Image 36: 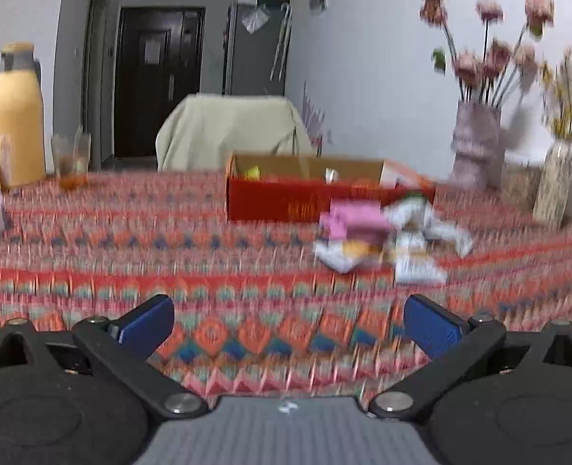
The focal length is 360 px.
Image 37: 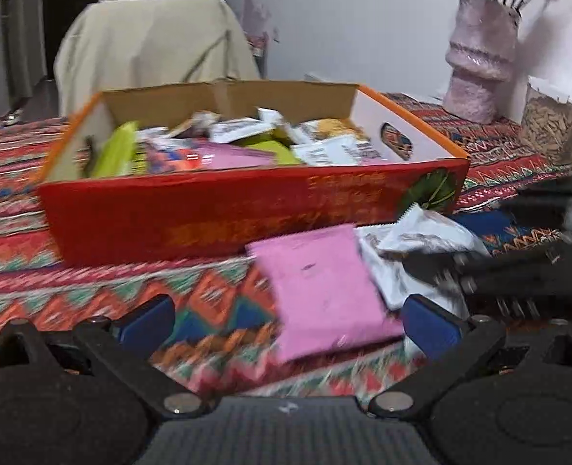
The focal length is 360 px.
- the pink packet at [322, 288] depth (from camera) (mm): 209
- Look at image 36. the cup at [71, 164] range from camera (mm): 590
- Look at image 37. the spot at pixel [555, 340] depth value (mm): 74
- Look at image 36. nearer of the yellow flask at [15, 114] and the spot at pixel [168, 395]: spot at pixel [168, 395]
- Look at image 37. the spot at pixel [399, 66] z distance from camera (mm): 935
